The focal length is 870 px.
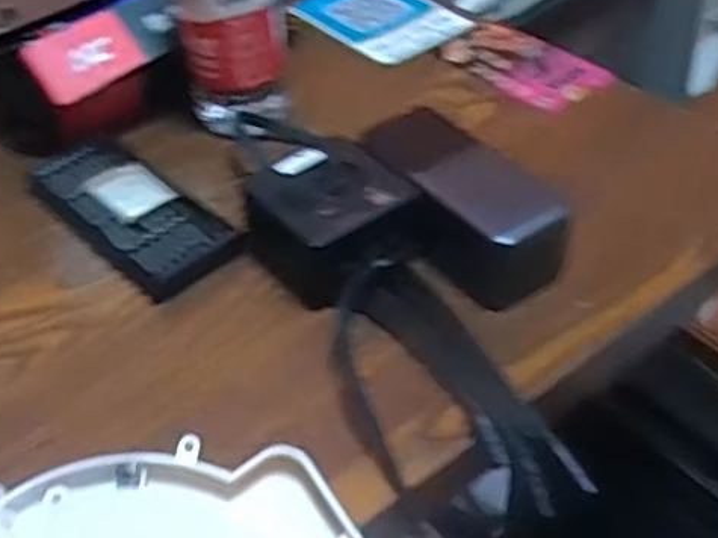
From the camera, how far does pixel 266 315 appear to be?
484 millimetres

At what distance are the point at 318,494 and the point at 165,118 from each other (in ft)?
1.392

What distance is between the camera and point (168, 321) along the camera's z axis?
1.603ft

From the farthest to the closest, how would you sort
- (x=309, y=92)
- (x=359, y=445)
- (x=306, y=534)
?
(x=309, y=92) → (x=359, y=445) → (x=306, y=534)

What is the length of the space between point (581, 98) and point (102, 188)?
1.077 feet

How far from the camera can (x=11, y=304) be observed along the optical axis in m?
0.506

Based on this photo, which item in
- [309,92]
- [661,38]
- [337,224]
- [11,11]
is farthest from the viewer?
[661,38]

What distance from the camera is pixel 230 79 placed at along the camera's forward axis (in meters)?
0.574

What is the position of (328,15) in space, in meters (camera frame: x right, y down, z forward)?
(-0.025, -0.204, 0.720)

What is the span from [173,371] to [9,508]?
198 millimetres

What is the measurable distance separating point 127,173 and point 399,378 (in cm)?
23.3

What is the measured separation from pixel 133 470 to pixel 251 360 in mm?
196

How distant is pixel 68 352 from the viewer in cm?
47.1

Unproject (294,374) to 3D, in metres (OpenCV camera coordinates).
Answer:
(-0.034, 0.055, 0.450)

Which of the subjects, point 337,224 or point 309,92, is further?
point 309,92

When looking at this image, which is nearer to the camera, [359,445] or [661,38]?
[359,445]

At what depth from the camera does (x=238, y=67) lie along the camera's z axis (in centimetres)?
56.7

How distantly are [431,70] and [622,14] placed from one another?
54.3cm

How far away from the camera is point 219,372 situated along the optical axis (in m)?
0.456

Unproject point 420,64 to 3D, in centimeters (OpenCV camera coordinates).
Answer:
(4.6, -15.2, 66.2)

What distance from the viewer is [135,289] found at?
1.663 feet

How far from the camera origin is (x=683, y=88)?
1135 millimetres
